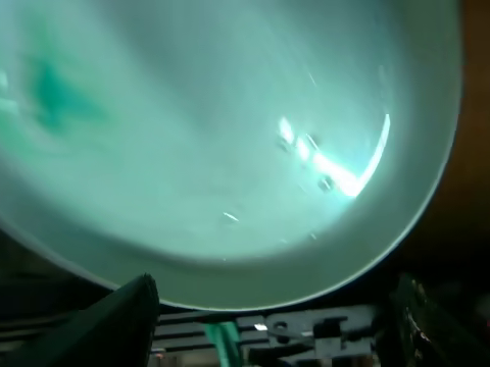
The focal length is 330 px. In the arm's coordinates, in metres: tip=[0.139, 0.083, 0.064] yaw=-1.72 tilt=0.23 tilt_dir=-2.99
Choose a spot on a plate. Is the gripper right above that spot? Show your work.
Plate: at (203, 153)
Going straight down, the gripper lands at: (262, 171)
Error right in the image ~ -0.025 m
Error up in the image ~ 0.009 m
Image right, in the arm's axes = (cos(yaw), sin(yaw)) = (cos(-1.72), sin(-1.72)) = (-0.149, -0.989)
Image up, in the arm's axes = (-sin(yaw), cos(yaw)) = (0.989, -0.149)
Move = error right * image right + error up * image up = -0.025 * (-0.149, -0.989) + 0.009 * (0.989, -0.149) = (0.013, 0.023) m
Goal = tip + move = (0.139, 0.083) + (0.013, 0.023) = (0.152, 0.106) m
Distance to move = sqrt(0.013**2 + 0.023**2) = 0.026 m
Lined up (within 0.02 m)? 0.026 >= 0.02, so no
